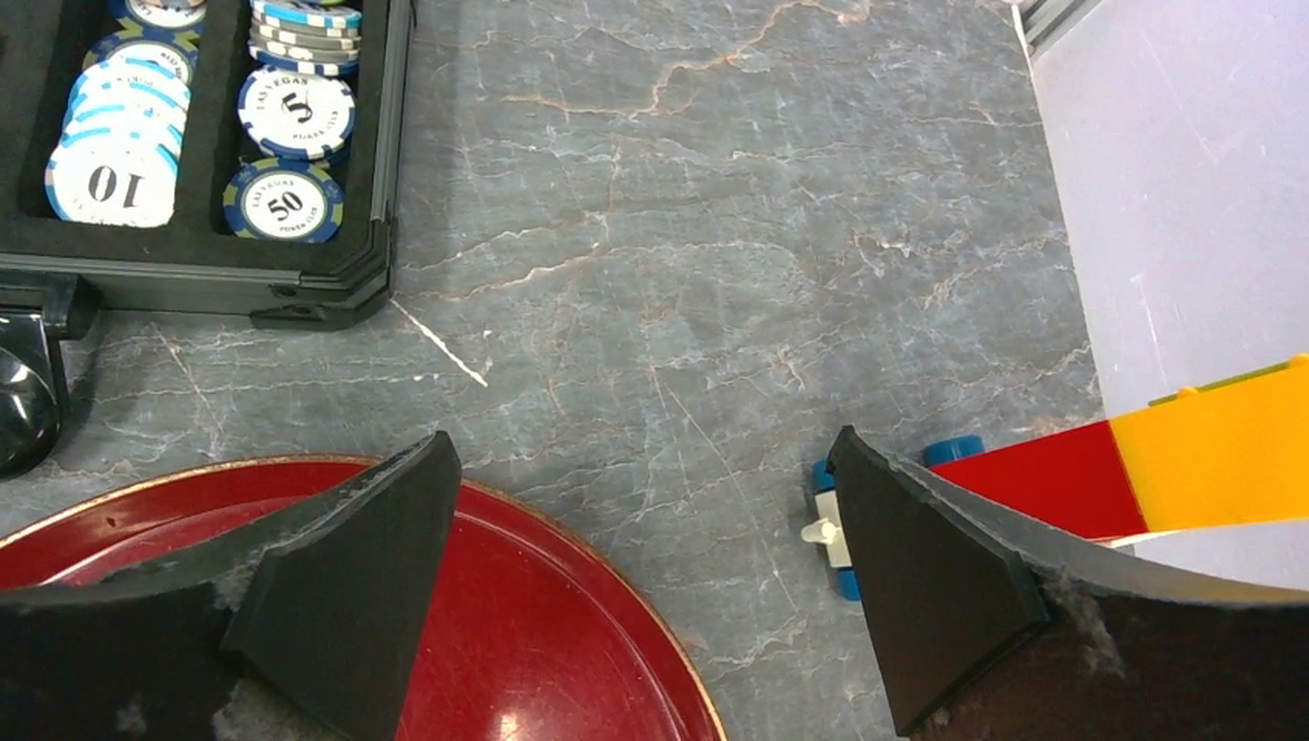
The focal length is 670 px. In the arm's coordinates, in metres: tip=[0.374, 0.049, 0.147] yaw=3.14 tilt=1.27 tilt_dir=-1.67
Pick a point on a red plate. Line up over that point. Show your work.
Red plate: at (551, 659)
Where the gripper would land: (563, 520)
Offset right in the image ≈ 0.002 m
Offset up in the image ≈ -0.049 m
Image right, in the arm's axes = (cos(yaw), sin(yaw)) = (cos(3.14), sin(3.14)) = (-1.000, 0.002)
Image up, in the arm's axes = (-sin(yaw), cos(yaw)) = (-0.002, -1.000)
Move = offset right × image right + offset up × image up = 0.002 × (-1.000, 0.002) + (-0.049) × (-0.002, -1.000) = (-0.002, 0.049) m
Target = tip + move = (0.374, 0.049) + (-0.002, 0.049) = (0.372, 0.098) m
Distance to move = √((-0.002)² + 0.049²) = 0.049 m
Lined up already (within 0.02 m)? 0.049 ≥ 0.02, so no
